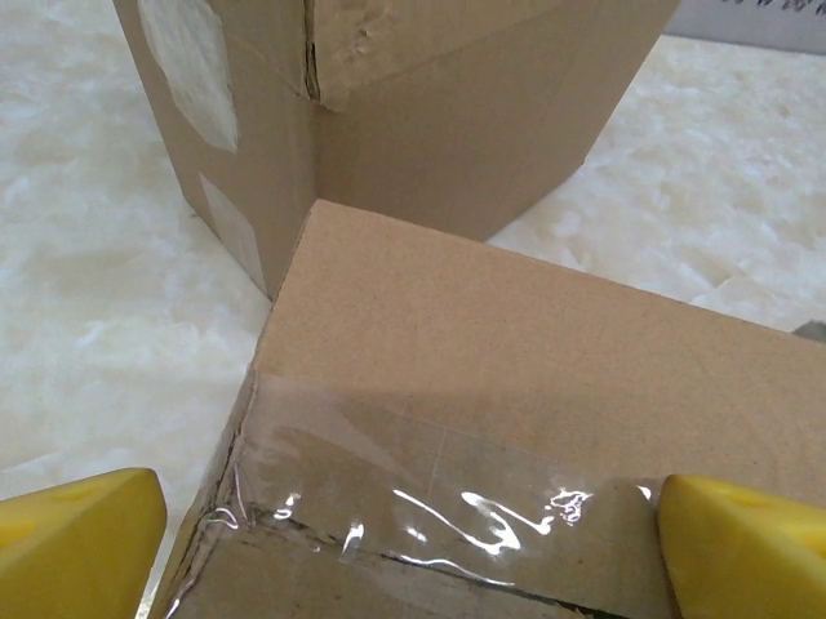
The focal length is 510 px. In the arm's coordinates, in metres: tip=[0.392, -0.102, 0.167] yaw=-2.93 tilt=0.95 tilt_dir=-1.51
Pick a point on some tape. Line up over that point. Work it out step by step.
Tape: at (439, 484)
Where the gripper would land: (408, 499)
Error right in the image ≈ 0.002 m
Error up in the image ≈ 0.001 m
Image right, in the arm's axes = (cos(yaw), sin(yaw)) = (cos(-2.93), sin(-2.93)) = (-0.978, -0.210)
Image up, in the arm's axes = (-sin(yaw), cos(yaw)) = (0.210, -0.978)
Move = error right * image right + error up * image up = 0.002 * (-0.978, -0.210) + 0.001 * (0.210, -0.978) = (-0.002, -0.001) m
Goal = tip + move = (0.392, -0.102) + (-0.002, -0.001) = (0.390, -0.103) m
Length of the move = sqrt((-0.002)^2 + (-0.001)^2) = 0.002 m
Lined up to begin with (within 0.02 m)? 0.002 < 0.02, so yes
